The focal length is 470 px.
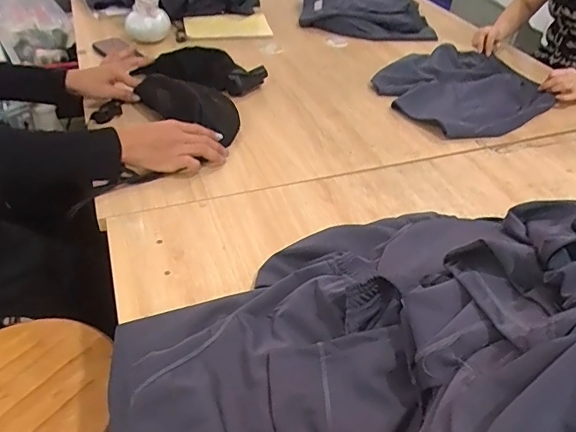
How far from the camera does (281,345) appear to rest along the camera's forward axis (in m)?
0.54

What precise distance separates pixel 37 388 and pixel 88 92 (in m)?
0.58

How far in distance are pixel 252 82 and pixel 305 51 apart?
28.6cm

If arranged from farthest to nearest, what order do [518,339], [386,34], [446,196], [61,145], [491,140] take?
[386,34] > [491,140] > [446,196] > [61,145] > [518,339]

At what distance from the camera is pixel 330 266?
2.024 feet

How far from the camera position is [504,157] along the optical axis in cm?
91.6

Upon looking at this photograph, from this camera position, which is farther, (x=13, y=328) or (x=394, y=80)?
(x=394, y=80)

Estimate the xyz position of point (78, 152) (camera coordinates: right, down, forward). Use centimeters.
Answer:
(-32.4, -9.8, 73.3)

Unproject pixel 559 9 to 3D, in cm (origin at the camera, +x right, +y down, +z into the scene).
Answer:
(68.7, -52.3, 119.9)

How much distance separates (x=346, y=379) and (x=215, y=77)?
0.90 meters

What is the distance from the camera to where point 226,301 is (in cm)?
59.7

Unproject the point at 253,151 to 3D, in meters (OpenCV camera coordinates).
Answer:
(-0.064, -0.121, 0.889)

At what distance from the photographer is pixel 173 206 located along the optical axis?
774 mm

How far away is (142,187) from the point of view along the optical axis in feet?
2.59

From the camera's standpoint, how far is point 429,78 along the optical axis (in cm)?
110.9

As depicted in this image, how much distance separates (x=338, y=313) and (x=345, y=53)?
91.9cm

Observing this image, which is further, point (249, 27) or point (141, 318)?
point (249, 27)

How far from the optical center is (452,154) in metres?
0.92

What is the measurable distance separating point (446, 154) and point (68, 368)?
76.0 cm

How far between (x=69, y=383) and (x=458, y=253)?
0.58 metres

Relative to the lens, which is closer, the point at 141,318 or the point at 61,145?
the point at 141,318

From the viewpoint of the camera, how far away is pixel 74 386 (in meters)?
0.70

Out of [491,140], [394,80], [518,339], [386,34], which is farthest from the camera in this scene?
[386,34]
